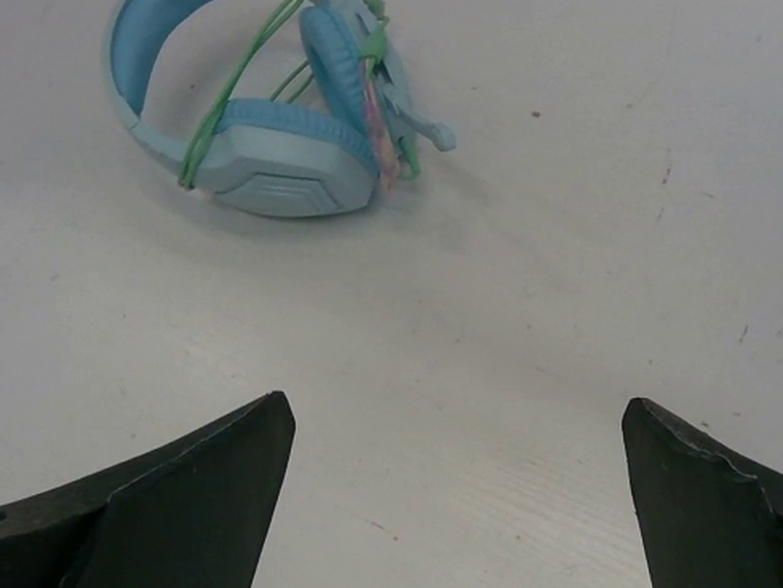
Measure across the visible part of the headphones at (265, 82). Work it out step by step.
Real span ≈ 17.8 cm
Edge pixels: (144, 147), (387, 18)
Apparent span = √((387 − 144)² + (147 − 18)²) = 275 px
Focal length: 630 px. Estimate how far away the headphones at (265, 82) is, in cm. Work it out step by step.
Distance from the camera = focal length × real span ÷ apparent span = 630 × 17.8 ÷ 275 = 40.8 cm
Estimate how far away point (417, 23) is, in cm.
52.8
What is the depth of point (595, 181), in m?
0.46
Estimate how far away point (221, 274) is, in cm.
44.3
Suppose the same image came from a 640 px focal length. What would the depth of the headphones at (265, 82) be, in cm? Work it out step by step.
Distance from the camera = focal length × real span ÷ apparent span = 640 × 17.8 ÷ 275 = 41.4 cm
